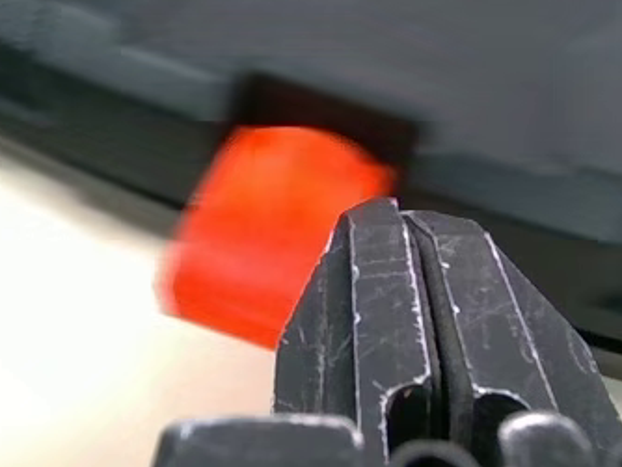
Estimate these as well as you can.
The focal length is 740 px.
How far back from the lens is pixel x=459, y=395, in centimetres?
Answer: It's about 6.3 centimetres away.
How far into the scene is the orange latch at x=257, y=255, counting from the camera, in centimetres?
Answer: About 11.7 centimetres from the camera.
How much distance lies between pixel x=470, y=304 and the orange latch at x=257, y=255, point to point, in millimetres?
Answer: Looks like 52 millimetres.
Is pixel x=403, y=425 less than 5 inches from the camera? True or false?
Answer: true
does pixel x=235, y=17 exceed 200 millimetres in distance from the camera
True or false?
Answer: false
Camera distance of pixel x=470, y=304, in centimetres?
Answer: Roughly 7.1 centimetres.
